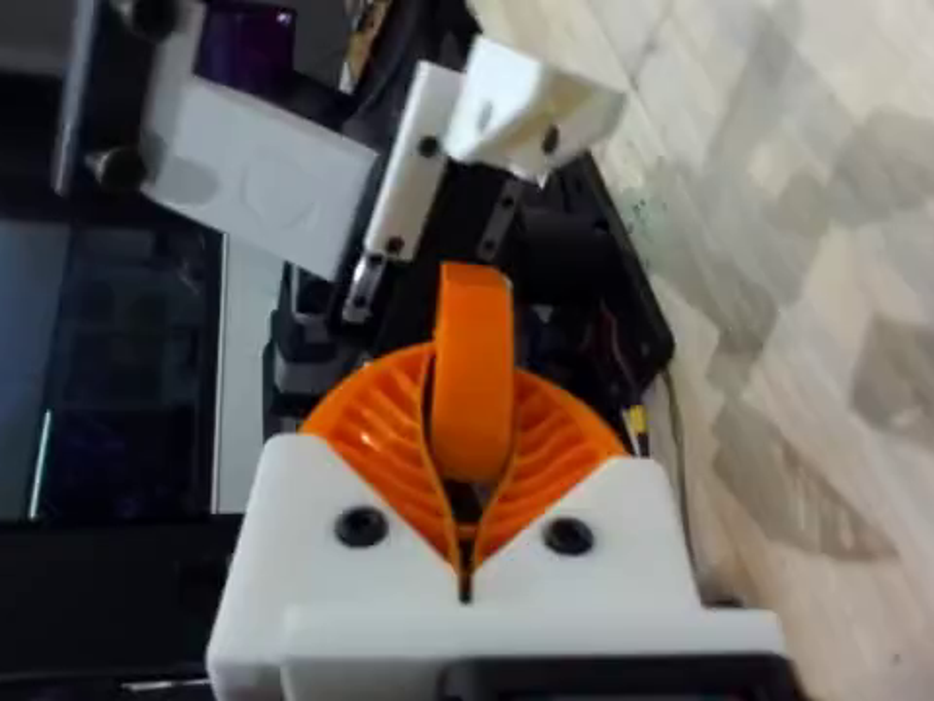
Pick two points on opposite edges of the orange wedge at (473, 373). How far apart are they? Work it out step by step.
Physical size: about 2.0 cm
Endpoints: (433, 372), (513, 375)
Apparent size = sqrt((513 - 433)^2 + (375 - 372)^2) = 80 px
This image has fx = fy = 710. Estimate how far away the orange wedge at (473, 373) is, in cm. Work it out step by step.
Distance from the camera = focal length * physical size / apparent size = 710 * 2.0 / 80 = 17.8 cm
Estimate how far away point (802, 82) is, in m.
0.322
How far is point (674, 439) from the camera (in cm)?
40.4
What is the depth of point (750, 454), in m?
0.346
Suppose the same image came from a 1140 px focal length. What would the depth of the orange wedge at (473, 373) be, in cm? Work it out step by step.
Distance from the camera = focal length * physical size / apparent size = 1140 * 2.0 / 80 = 28.5 cm
